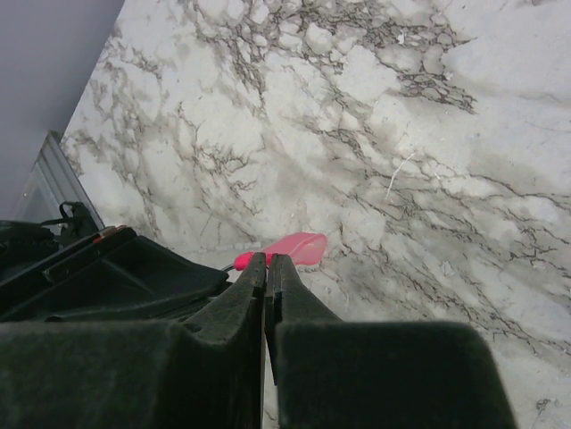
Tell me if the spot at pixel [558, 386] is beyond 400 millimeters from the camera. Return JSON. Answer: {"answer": false}
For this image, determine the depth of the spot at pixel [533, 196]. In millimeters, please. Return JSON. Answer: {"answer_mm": 232}
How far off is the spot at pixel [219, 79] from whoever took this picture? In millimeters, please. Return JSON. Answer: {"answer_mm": 411}
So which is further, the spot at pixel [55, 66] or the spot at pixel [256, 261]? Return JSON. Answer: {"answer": "spot at pixel [55, 66]"}
